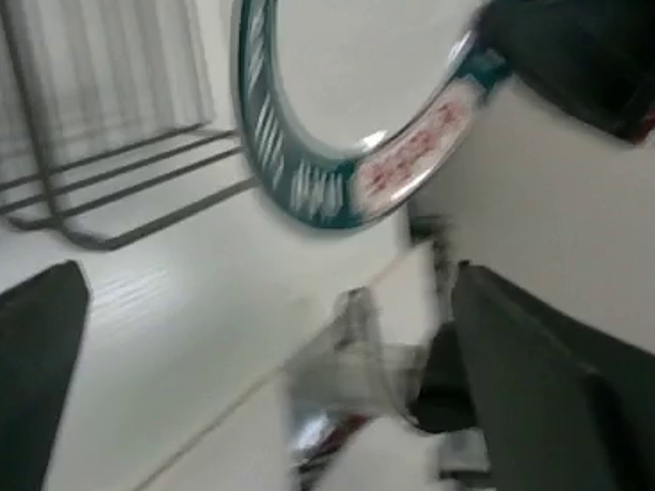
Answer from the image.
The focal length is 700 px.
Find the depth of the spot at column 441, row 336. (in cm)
62.7 centimetres, roughly.
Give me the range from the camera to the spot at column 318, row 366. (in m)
It's roughly 0.634 metres from the lens.
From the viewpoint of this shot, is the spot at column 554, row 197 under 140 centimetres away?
Yes
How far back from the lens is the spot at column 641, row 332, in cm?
106.1 centimetres, roughly.
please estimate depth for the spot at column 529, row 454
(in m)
Close to 0.107 metres.
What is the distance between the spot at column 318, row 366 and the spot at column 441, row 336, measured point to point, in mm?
I'd say 112 millimetres.
